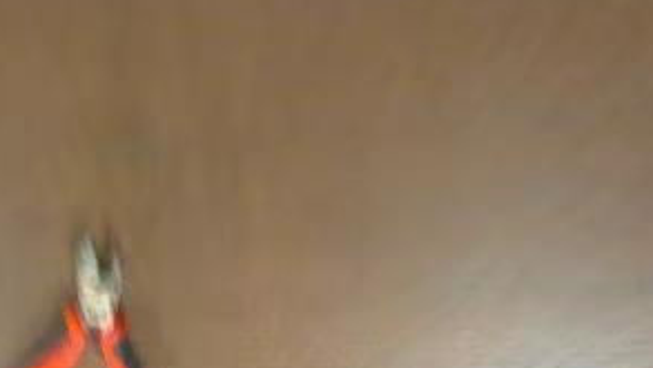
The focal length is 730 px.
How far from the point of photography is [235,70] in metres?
0.280

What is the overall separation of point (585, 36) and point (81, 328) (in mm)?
225

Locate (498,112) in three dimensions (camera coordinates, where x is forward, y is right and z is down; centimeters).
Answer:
(28.6, 6.4, -2.6)

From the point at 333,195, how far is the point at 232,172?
40 mm

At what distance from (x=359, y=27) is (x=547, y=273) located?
0.391 feet

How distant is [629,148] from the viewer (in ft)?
0.950

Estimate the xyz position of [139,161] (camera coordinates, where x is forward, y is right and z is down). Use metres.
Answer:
(0.281, -0.074, -0.009)

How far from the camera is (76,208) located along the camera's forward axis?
0.281 m

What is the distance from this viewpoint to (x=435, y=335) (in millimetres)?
293

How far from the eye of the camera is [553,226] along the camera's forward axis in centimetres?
29.1

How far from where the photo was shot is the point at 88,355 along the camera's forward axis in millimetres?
286

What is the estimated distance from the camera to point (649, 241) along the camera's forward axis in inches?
11.54

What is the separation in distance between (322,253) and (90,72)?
0.115 metres

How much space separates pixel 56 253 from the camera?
0.283m

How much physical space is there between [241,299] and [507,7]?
0.492 ft

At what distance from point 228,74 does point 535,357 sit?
165 mm

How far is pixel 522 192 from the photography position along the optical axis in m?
0.289

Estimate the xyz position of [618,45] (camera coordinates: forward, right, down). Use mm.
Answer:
(286, 106, -50)
